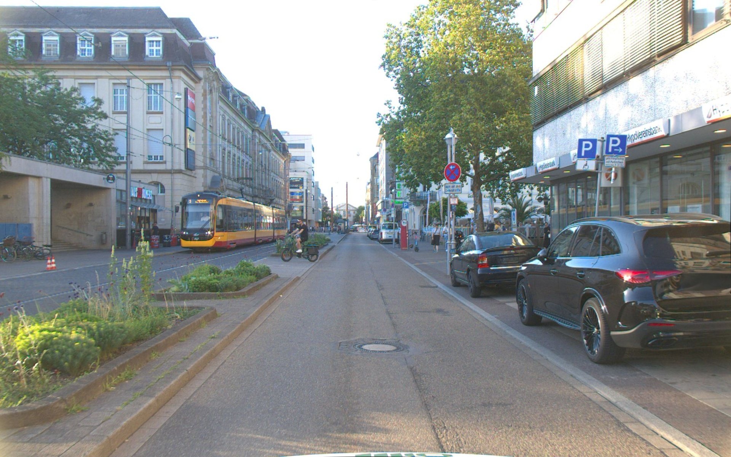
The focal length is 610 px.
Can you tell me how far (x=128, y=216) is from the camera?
42252 millimetres

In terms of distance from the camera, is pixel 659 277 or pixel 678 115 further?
pixel 678 115

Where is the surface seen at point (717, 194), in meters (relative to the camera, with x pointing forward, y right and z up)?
(12.83, 7.22, 0.59)

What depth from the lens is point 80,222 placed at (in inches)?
1642

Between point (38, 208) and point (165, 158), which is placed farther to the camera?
point (165, 158)

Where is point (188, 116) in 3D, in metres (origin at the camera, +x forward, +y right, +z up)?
(64.10, -19.12, 10.74)

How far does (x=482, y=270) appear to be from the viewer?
13.5m

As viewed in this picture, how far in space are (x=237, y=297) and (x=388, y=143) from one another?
30.4 metres

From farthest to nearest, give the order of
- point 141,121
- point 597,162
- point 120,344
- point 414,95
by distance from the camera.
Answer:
point 141,121, point 414,95, point 597,162, point 120,344

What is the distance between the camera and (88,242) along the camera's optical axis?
137 ft

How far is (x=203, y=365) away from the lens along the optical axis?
21.9 feet

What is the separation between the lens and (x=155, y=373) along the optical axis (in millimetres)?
6108

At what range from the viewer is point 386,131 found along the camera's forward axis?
1719 inches

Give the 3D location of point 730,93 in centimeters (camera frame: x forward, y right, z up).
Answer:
(1148, 669, 234)

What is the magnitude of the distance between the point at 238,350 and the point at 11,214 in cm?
2929

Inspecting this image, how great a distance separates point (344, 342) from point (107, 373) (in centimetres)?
351

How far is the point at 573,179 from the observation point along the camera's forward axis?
21385 mm

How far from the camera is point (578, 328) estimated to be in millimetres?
7699

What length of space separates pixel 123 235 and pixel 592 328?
40.4 meters

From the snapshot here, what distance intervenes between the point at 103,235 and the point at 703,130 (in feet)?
127

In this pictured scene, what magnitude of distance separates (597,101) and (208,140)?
56937 mm

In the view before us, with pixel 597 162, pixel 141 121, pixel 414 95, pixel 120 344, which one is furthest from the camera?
pixel 141 121

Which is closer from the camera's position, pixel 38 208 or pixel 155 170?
pixel 38 208
